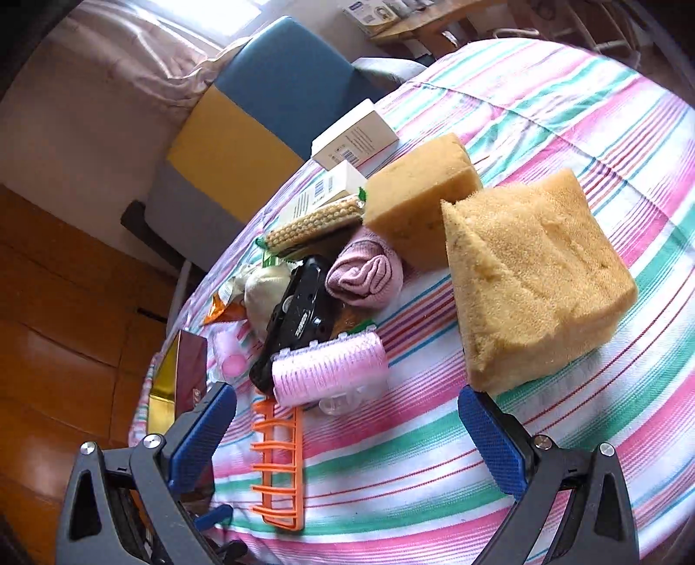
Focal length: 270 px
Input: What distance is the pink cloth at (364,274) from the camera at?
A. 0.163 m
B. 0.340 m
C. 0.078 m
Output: A
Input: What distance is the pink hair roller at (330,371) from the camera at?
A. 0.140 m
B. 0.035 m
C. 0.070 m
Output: A
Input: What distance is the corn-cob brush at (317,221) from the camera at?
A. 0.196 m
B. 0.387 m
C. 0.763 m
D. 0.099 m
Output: A
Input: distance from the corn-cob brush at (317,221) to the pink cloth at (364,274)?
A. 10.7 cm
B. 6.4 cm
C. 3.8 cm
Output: B
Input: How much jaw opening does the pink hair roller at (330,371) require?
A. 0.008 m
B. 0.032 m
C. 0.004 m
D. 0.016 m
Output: B
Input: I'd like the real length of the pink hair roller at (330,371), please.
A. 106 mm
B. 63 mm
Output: B
